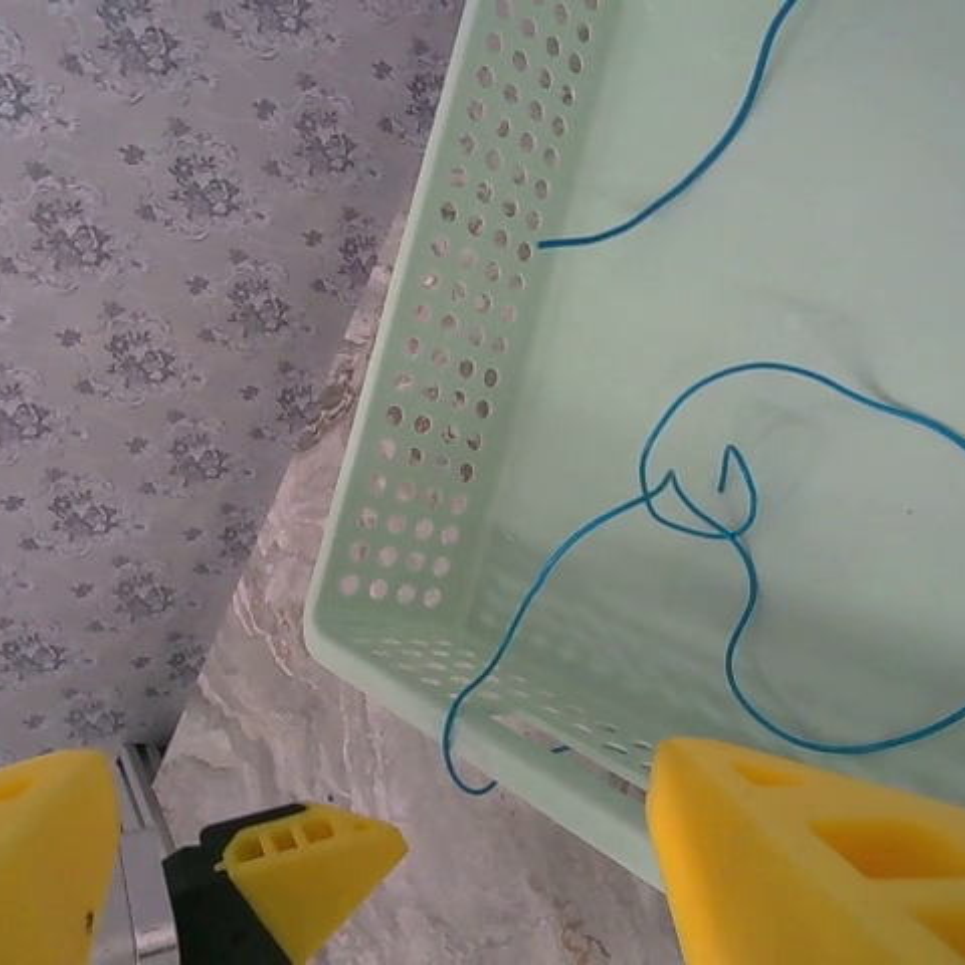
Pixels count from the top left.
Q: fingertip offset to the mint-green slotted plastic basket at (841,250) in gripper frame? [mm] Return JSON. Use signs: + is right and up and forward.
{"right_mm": 158, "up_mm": 31, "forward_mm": 200}
